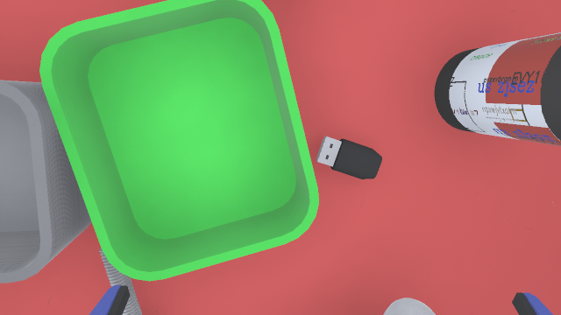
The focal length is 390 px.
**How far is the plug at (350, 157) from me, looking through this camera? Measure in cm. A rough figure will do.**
~20cm

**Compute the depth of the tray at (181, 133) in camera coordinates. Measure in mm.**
~196mm

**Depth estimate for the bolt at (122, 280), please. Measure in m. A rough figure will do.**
~0.19m

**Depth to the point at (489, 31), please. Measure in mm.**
~210mm

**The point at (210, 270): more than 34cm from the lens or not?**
No

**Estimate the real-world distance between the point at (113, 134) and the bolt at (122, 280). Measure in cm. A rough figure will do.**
~7cm

